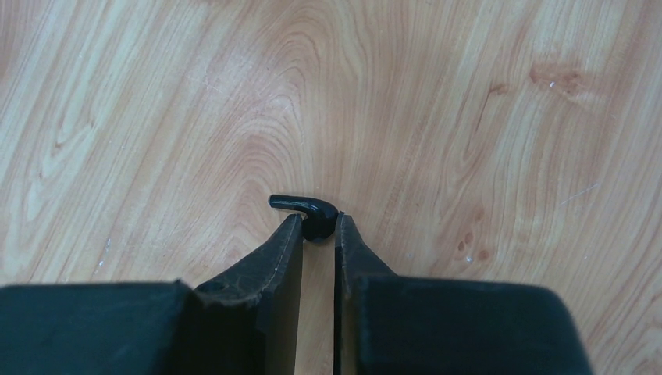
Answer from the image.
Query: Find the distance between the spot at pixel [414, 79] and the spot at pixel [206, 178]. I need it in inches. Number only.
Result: 4.2
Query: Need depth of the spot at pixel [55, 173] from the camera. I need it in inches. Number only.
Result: 5.9
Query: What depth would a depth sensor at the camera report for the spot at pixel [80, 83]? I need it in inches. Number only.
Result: 5.9
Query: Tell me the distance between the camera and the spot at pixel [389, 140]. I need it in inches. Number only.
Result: 6.1
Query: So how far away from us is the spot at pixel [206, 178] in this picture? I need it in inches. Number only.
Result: 6.0
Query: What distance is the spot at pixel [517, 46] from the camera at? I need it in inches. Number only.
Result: 6.2
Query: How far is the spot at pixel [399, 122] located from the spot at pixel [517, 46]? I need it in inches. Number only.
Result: 2.7
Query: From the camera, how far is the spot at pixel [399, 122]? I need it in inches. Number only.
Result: 6.1
